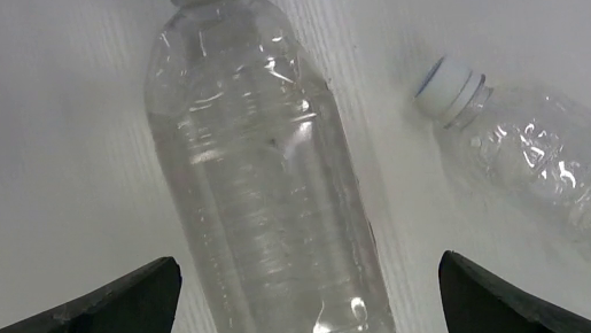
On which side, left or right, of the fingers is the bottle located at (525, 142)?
Right.

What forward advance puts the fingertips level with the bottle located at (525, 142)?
~84 millimeters.

